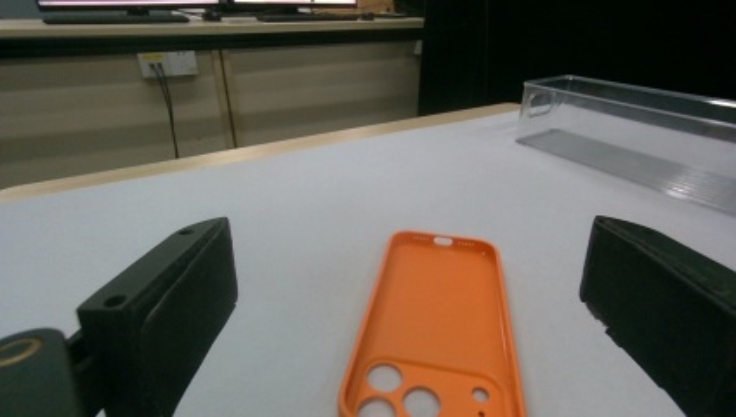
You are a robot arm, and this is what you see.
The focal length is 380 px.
Q: For this image, determine the depth of the spot at [250, 39]. Give it in cm.
A: About 133.6 cm.
Q: Which lies at a shorter distance from the camera: the spot at [247, 30] or the spot at [483, 285]?
A: I'd say the spot at [483, 285].
Q: distance from camera to the spot at [479, 209], in cm?
A: It's roughly 32.9 cm from the lens.
